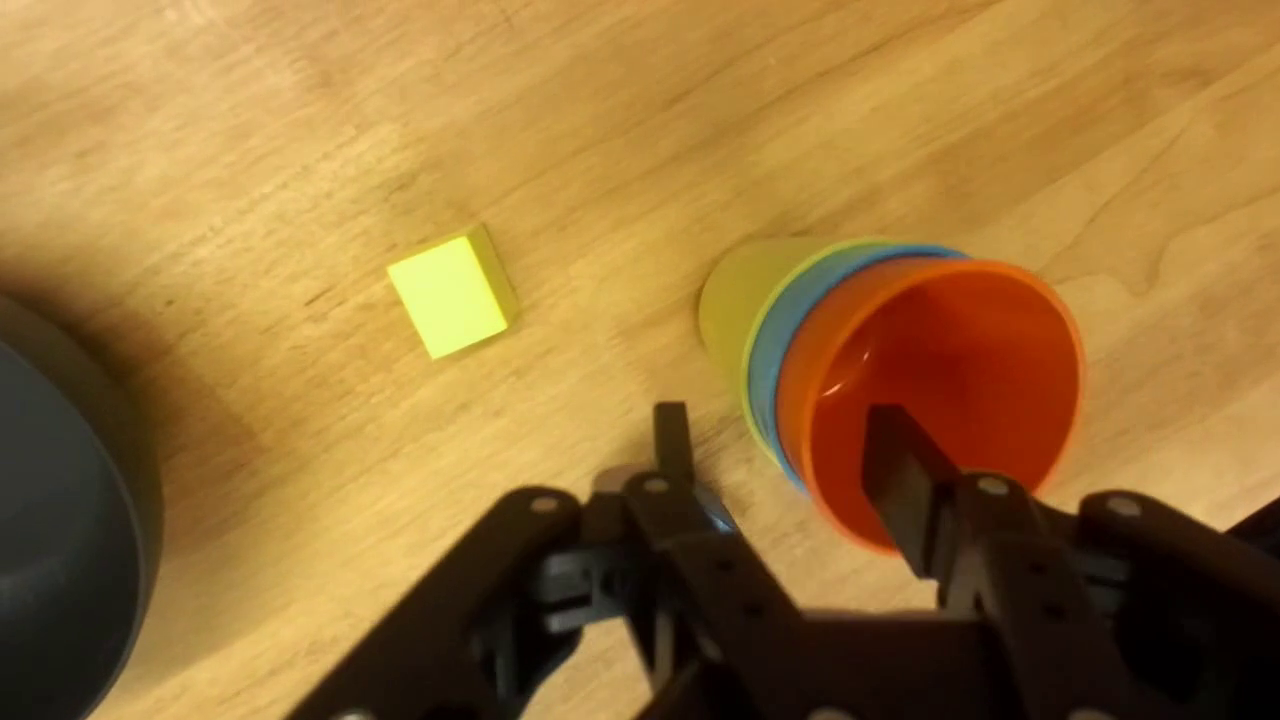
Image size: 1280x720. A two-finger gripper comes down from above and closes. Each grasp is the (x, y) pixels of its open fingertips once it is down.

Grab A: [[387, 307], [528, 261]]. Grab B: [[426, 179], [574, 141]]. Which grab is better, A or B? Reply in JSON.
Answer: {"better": "A", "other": "misses"}

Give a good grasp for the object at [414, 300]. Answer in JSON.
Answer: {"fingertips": [[386, 313], [529, 253]]}

